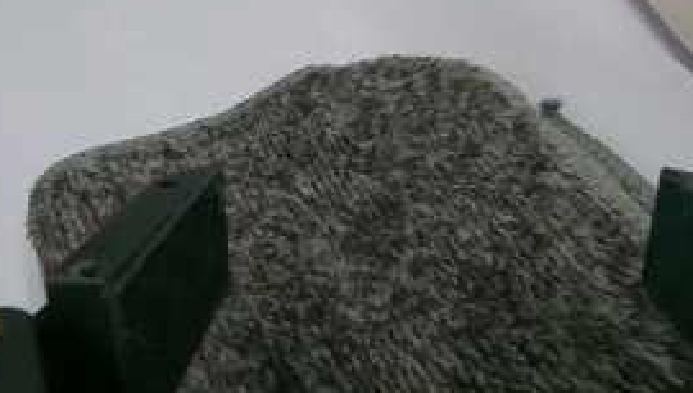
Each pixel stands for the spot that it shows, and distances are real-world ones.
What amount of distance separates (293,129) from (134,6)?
11.4 cm

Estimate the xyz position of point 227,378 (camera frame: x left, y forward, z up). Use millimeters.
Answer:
(24, 119, -37)

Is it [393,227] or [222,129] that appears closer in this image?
[393,227]

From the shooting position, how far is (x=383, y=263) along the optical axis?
13.5 centimetres

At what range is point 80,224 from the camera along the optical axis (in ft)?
0.458

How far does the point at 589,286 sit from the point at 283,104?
0.317ft

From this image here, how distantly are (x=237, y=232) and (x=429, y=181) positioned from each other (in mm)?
51

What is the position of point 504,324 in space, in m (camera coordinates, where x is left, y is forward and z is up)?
(-0.034, 0.121, -0.028)

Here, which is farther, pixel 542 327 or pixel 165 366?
pixel 542 327

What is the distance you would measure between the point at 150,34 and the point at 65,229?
106 mm

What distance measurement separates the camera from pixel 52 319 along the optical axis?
0.219ft

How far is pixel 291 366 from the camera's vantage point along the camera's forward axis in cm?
12.0

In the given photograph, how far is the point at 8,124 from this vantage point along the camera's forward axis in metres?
0.198

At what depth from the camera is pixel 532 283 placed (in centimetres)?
12.8

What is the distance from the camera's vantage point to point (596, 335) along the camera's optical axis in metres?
0.114

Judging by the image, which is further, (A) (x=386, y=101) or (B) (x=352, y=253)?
(A) (x=386, y=101)

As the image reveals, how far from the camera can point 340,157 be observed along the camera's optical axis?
15.3cm
